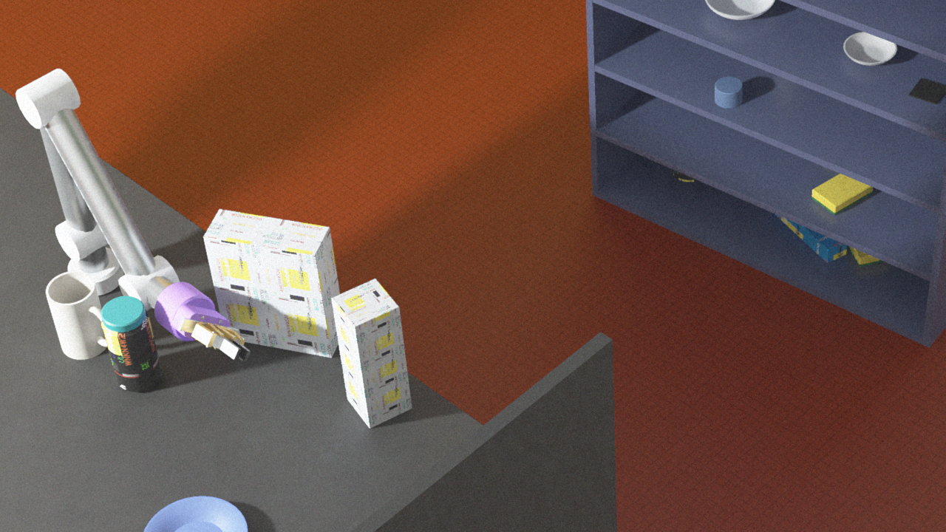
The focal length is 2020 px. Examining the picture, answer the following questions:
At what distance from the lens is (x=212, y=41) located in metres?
4.94

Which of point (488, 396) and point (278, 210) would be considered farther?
point (278, 210)

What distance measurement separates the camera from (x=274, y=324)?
291.7 cm

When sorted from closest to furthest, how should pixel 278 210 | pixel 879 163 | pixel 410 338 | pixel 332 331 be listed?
pixel 332 331 → pixel 879 163 → pixel 410 338 → pixel 278 210

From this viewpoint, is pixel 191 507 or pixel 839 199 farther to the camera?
pixel 839 199

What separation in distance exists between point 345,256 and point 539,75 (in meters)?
0.73

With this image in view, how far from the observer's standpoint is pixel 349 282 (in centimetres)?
429.1

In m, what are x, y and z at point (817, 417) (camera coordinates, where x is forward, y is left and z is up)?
(3.930, -0.671, -0.296)

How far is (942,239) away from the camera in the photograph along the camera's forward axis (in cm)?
384.2

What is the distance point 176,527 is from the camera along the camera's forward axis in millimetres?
2713

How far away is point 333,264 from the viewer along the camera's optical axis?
287.3 centimetres

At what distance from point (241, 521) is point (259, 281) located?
1.181 ft

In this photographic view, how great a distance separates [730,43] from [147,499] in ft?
5.50

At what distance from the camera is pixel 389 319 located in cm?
271.4

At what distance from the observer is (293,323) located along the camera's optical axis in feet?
9.53

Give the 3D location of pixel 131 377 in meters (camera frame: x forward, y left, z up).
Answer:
(2.878, 0.487, -0.159)

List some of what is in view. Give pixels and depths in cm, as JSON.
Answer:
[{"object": "jar", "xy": [131, 343], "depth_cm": 283.3}, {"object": "box", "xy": [275, 281], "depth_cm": 285.2}]

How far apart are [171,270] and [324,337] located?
0.802 feet
